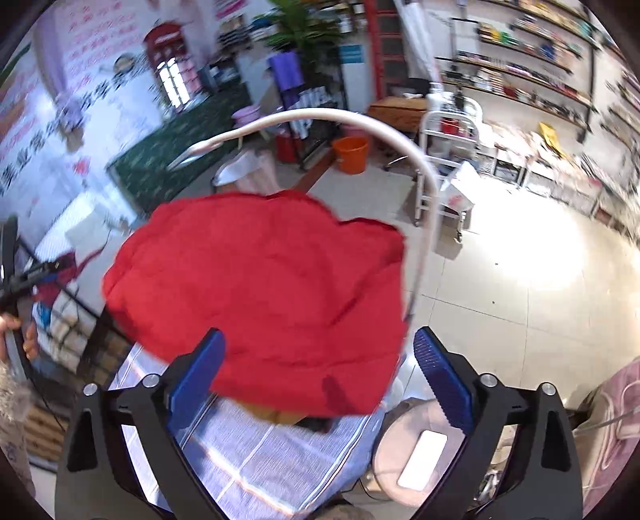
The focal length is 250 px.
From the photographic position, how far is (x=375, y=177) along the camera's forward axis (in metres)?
1.952

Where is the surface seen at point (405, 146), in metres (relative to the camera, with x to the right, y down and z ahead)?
(0.074, -0.097, 0.186)

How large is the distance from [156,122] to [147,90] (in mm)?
437

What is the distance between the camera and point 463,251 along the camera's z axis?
4.375ft

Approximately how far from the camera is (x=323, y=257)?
9.51 inches

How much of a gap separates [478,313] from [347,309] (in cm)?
120.6

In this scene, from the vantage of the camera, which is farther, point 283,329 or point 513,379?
point 513,379

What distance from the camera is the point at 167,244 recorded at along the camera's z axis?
32.0 cm

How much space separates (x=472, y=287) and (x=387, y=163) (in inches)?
53.88

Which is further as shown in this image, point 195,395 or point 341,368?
point 341,368

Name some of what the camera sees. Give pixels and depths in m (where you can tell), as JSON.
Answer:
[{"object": "orange bucket", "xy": [352, 154], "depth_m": 1.889}, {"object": "phone", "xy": [424, 460]}, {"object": "striped cloth", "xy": [264, 448], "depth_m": 0.380}, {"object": "white trolley", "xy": [448, 160], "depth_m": 1.098}]

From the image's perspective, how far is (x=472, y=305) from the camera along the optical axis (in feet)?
3.658

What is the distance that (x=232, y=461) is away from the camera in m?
0.360

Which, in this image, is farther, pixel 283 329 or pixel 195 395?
pixel 283 329

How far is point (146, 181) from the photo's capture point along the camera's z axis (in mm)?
1882

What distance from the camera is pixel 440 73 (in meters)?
1.412

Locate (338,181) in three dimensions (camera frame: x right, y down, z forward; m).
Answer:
(0.157, -0.649, 1.990)

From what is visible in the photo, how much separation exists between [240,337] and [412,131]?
1.806 meters
